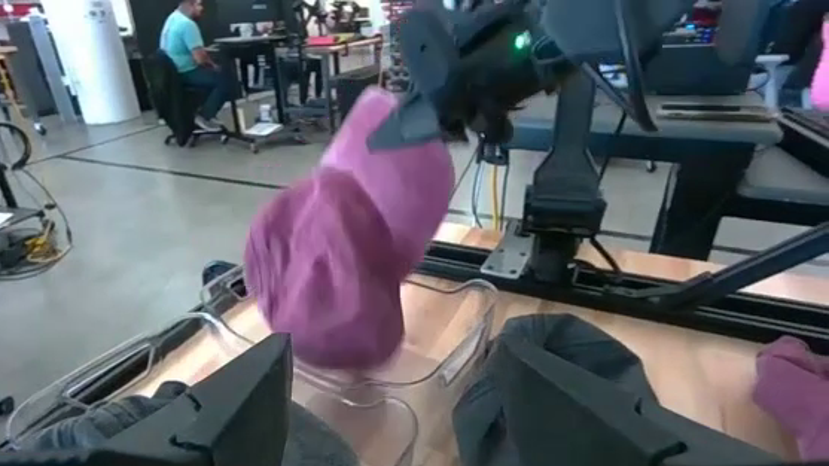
the hat at (344, 230) less than 18 centimeters from the end effector fingertips
Return a boolean.
False
